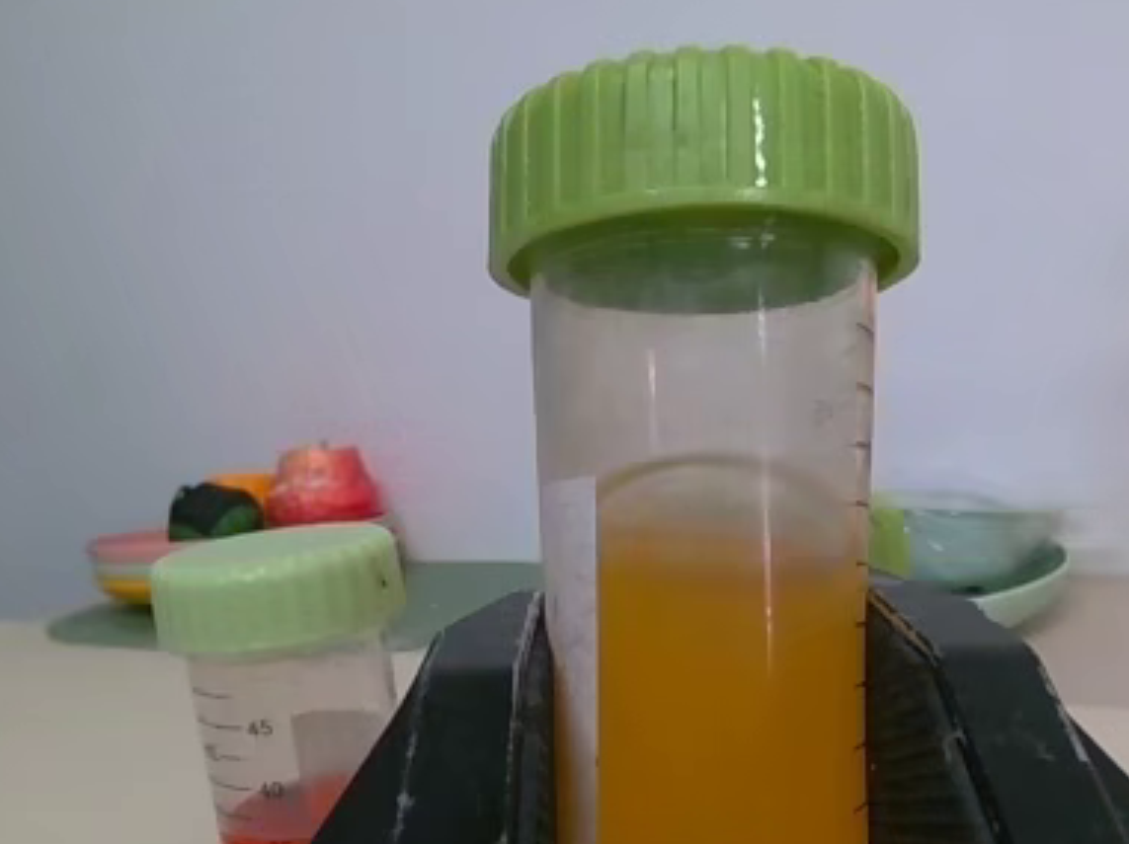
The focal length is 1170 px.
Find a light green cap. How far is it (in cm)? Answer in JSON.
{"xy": [691, 128], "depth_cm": 7.4}
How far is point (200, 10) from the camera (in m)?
0.795
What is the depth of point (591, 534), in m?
0.082
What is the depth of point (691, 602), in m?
0.080
